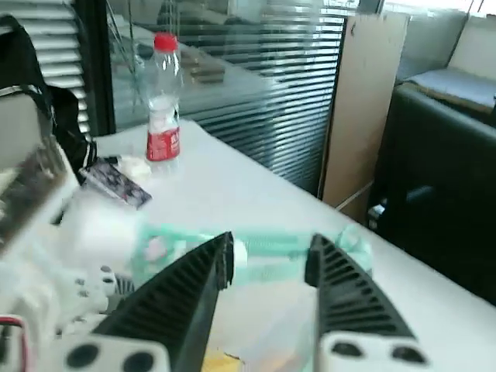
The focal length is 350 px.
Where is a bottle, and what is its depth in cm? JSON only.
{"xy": [166, 77], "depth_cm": 51.4}
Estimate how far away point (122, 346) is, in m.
0.076
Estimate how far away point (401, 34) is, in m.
1.225
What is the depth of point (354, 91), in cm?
112.0
